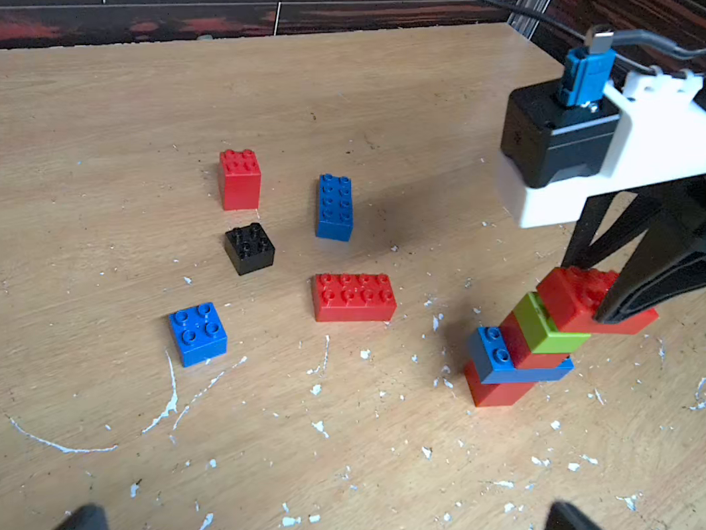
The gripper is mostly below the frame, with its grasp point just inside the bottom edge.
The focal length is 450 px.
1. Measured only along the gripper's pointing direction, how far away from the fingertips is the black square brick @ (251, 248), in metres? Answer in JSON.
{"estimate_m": 0.267}
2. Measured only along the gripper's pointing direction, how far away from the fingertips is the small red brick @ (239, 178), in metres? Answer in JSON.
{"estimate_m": 0.314}
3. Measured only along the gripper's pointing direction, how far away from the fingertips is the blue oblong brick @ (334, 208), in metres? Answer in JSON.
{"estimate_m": 0.327}
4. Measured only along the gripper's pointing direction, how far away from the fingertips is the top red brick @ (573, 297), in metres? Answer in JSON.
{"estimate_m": 0.158}
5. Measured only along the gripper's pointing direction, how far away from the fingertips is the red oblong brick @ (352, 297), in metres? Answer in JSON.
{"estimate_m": 0.240}
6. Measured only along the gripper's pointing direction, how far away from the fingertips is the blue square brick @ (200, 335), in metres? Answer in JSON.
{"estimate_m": 0.192}
